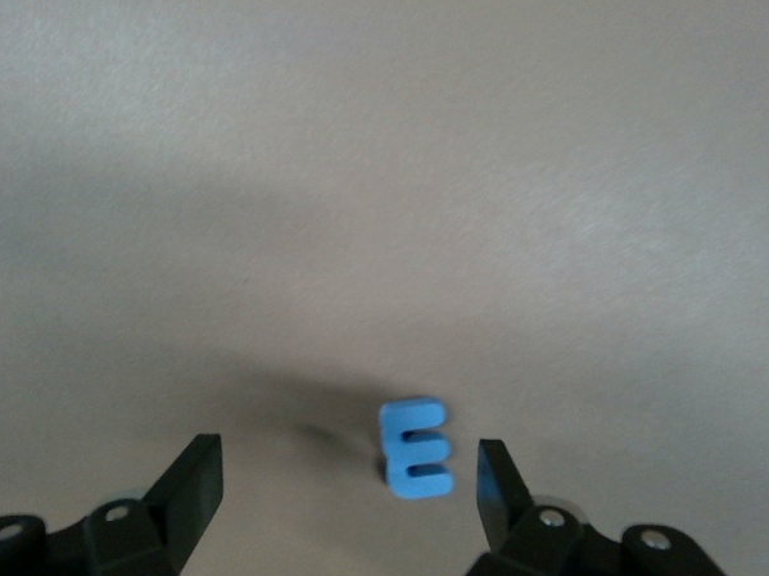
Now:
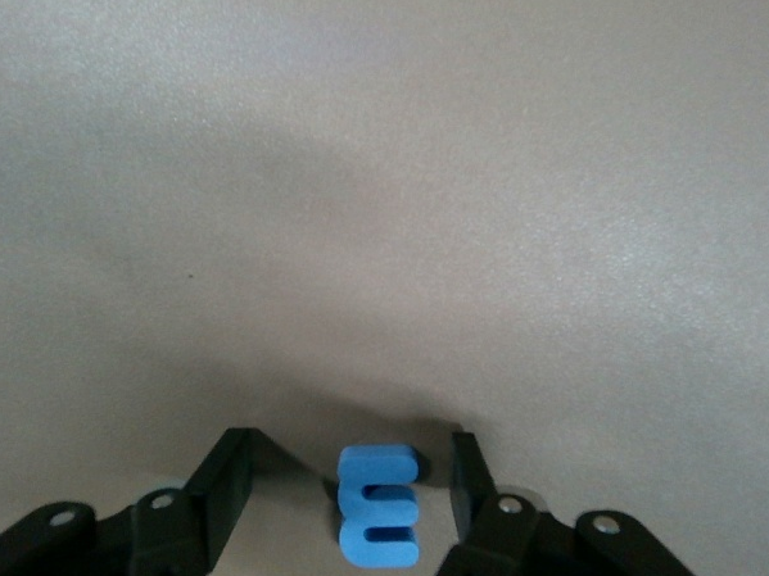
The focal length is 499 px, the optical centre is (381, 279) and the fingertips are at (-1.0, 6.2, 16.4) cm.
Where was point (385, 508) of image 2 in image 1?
[421, 449]
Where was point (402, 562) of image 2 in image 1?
[439, 491]
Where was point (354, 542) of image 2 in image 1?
[398, 478]
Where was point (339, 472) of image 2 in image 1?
[380, 423]
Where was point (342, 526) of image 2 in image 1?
[387, 466]
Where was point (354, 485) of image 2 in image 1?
[394, 432]
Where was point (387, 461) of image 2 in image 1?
[419, 410]
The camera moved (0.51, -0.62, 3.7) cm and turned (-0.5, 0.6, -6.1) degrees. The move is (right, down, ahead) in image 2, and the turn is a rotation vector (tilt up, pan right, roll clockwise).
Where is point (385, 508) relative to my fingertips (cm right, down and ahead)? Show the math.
Same point in image 1: (421, 449)
Lens distortion: small
With the camera's turn undone = (421, 449) rotated by (0.5, -0.6, 6.1) degrees = (398, 447)
Shift in y = 447 − 508 = -61 px
Pixels from centre = 447 − 279 = 168 px
Depth = (focal length × move down − pixels from centre × move ahead) / shift = (499 × (-0.62) − 168 × 3.7) / (-61) = (-309.38 − 621.6) / (-61) = -930.98 / (-61) = 15.3 cm
Right of the camera = (x − centre x) × depth / focal length = (385 − 381) × 15.3 / 499 = 0.1 cm
Down from the camera = (y − centre y) × depth / focal length = (508 − 279) × 15.3 / 499 = 7.0 cm
From the fingertips = (right, down, depth) − fingertips = (0.1, 7.0, 15.3) − (-1.0, 6.2, 16.4) = (1.1, 0.8, -1.1) cm
Between the fingers? yes
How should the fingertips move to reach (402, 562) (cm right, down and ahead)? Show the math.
Same point in image 1: (439, 491)
Lens distortion: small
With the camera's turn undone = (439, 491) rotated by (0.5, -0.6, 6.1) degrees = (411, 490)
Shift in y = 490 − 562 = -72 px
Pixels from centre = 490 − 279 = 211 px
Depth = (focal length × move down − pixels from centre × move ahead) / shift = (499 × (-0.62) − 211 × 3.7) / (-72) = (-309.38 − 780.7) / (-72) = -1090.08 / (-72) = 15.1 cm
Right of the camera = (x − centre x) × depth / focal length = (402 − 381) × 15.1 / 499 = 0.6 cm
Down from the camera = (y − centre y) × depth / focal length = (562 − 279) × 15.1 / 499 = 8.6 cm
From the fingertips = (right, down, depth) − fingertips = (0.6, 8.6, 15.1) − (-1.0, 6.2, 16.4) = (1.6, 2.4, -1.3) cm
Between the fingers? no
